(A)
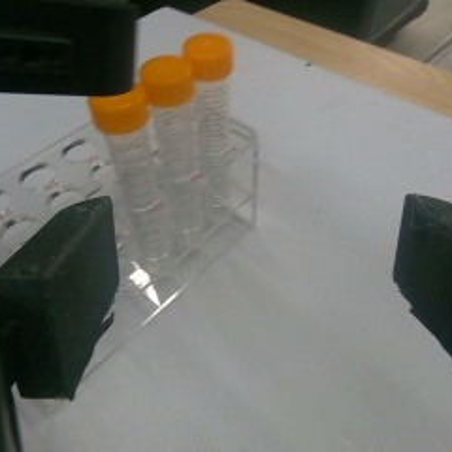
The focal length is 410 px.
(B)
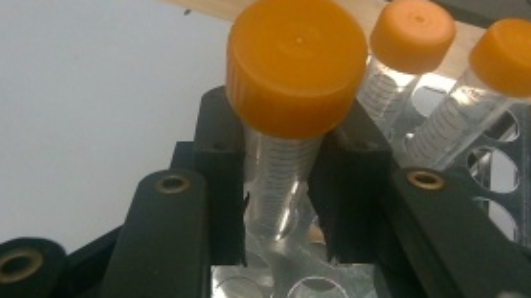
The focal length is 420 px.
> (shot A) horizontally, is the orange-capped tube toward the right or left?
left
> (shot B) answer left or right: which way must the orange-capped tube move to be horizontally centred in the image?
left
